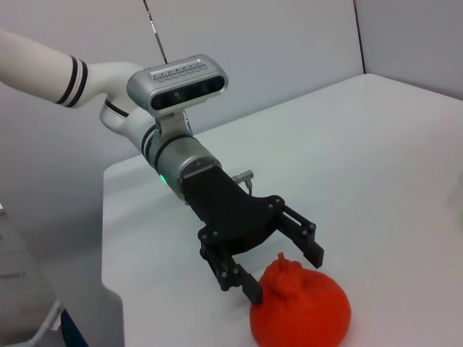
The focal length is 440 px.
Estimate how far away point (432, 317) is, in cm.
36.0
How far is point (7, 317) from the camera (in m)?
1.496
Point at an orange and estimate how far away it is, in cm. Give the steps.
Location: (307, 311)
Endpoints: (262, 300), (348, 300)
Size in pixels = 348 - 262 = 86 px
Actual size ≈ 7.2 cm
Depth = focal length × actual size / size in pixels = 440 × 7.2 / 86 = 36.8 cm
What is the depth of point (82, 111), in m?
0.828
